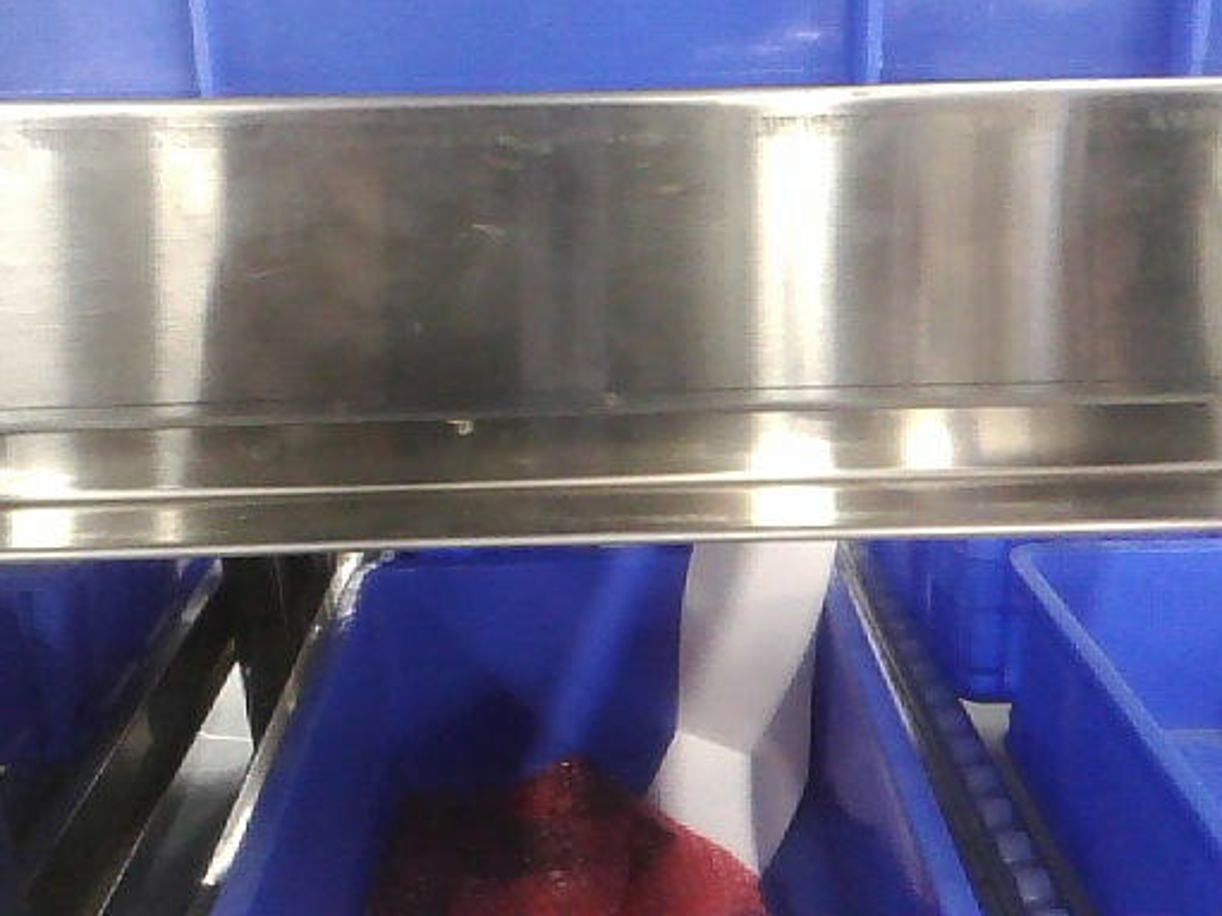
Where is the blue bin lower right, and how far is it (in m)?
(1192, 711), 0.913 m
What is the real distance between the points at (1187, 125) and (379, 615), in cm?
72.1
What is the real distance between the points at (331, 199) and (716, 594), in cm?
65.5
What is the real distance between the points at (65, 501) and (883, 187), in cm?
20.7
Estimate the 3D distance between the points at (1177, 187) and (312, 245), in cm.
17.9
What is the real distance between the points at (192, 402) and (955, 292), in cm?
16.3
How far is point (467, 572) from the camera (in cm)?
86.5
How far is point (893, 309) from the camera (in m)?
0.249
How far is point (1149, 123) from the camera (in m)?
0.240
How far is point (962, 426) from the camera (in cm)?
29.0
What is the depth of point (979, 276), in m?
0.248
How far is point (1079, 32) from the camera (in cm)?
25.1
